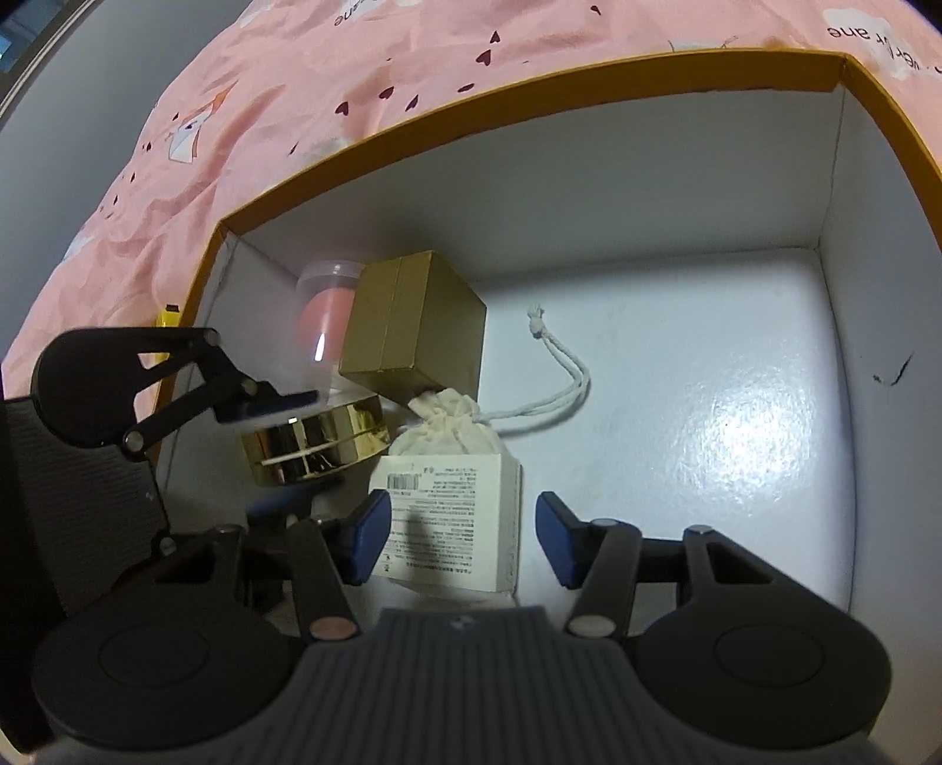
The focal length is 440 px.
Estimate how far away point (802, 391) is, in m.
0.15
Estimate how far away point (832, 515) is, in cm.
12.8
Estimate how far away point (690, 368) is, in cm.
17.5
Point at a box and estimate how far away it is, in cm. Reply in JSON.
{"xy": [413, 338], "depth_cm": 18.1}
